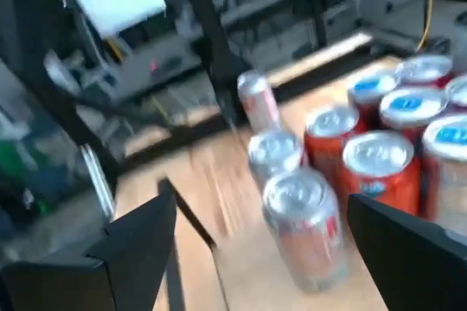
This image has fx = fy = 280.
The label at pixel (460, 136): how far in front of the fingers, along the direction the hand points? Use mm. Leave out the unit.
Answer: 102
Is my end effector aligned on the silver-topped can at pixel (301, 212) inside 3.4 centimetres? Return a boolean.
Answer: False
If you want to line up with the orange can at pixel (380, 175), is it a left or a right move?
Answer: right
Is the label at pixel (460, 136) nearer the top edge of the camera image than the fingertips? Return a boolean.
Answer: True
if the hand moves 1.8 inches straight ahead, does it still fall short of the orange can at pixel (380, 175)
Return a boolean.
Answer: True
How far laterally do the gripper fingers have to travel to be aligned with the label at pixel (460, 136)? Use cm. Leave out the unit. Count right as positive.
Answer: 15.1
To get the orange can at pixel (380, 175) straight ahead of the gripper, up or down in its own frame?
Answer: down
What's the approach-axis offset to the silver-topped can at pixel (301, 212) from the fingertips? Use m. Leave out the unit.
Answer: 0.096
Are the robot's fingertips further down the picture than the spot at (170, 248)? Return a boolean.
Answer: False
